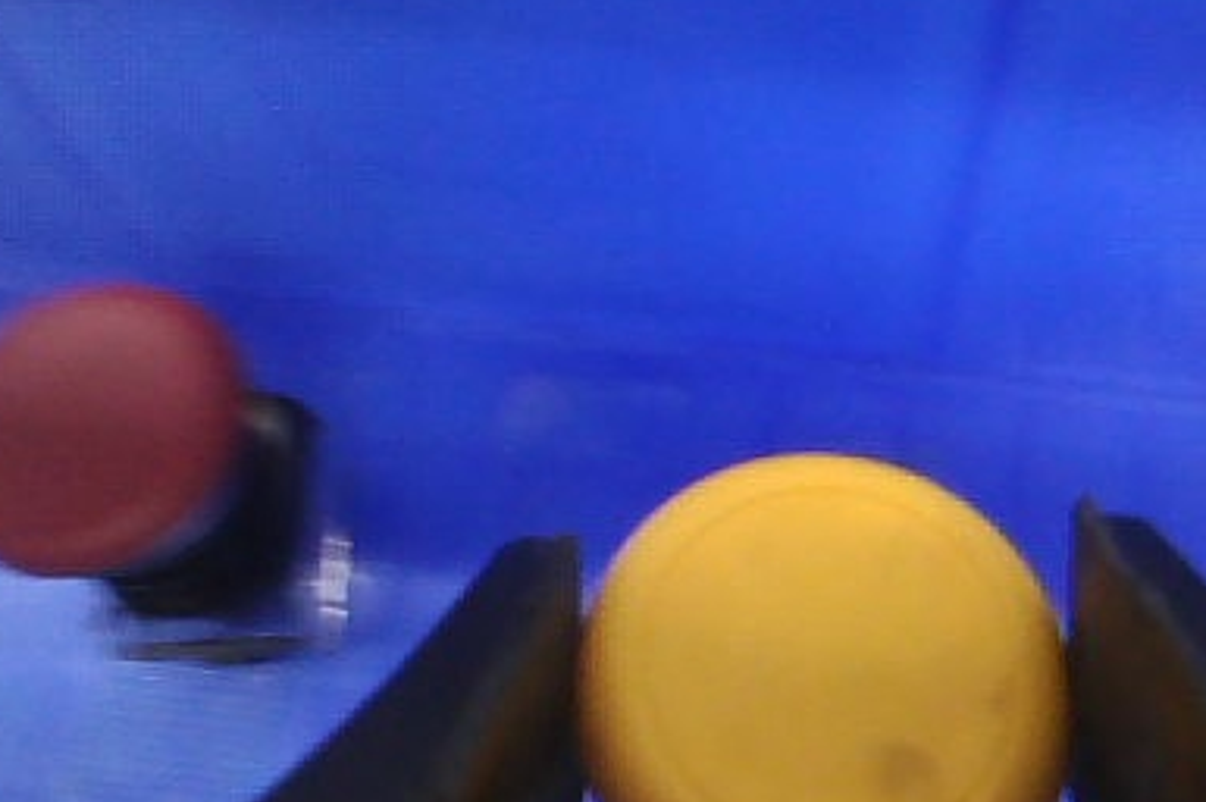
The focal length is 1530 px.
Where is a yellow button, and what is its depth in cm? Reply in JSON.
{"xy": [828, 712], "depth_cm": 9.8}
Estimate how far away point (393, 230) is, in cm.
24.1
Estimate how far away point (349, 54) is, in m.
0.199
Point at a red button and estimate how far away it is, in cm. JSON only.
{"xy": [92, 424], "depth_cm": 18.8}
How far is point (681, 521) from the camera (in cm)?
10.5
